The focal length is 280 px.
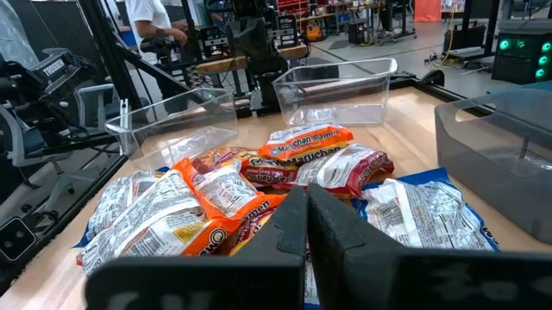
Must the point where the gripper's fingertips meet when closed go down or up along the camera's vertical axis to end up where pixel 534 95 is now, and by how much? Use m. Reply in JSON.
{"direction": "up", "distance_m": 0.104}

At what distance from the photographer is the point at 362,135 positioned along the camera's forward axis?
52.1cm

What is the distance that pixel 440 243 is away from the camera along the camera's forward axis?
0.746ft

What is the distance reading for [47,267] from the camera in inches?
13.94

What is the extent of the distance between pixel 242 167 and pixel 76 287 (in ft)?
0.763

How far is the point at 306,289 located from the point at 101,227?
11.12 inches

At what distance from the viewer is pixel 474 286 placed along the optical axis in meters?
0.036

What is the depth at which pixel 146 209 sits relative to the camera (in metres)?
0.270

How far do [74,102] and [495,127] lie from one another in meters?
1.021

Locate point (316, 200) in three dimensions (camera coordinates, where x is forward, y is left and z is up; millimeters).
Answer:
(91, -14, -15)

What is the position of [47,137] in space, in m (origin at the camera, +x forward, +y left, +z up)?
(0.757, 0.617, 0.047)

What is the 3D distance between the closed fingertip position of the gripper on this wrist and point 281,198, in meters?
0.171

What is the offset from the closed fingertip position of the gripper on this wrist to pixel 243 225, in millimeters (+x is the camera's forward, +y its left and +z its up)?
(147, 39, -46)

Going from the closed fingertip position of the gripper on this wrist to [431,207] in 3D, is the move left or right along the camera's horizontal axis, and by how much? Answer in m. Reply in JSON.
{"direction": "right", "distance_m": 0.133}

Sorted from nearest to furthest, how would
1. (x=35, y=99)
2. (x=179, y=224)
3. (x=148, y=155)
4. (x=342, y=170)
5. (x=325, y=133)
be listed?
(x=179, y=224)
(x=342, y=170)
(x=325, y=133)
(x=148, y=155)
(x=35, y=99)

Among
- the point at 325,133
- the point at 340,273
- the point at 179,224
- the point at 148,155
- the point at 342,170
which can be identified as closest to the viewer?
the point at 340,273

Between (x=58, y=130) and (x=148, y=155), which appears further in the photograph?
(x=58, y=130)

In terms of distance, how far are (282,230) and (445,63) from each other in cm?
416.5

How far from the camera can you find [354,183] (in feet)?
1.055

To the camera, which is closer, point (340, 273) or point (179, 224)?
point (340, 273)

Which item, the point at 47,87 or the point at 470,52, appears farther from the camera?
the point at 470,52

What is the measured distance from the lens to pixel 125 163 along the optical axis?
0.654 metres

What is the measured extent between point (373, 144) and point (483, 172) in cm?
19.9

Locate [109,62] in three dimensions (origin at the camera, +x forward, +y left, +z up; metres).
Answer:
(0.662, 0.391, 0.219)

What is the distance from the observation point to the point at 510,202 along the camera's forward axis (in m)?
0.266

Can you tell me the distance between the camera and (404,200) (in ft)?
0.887

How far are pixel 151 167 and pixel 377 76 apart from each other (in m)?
0.449
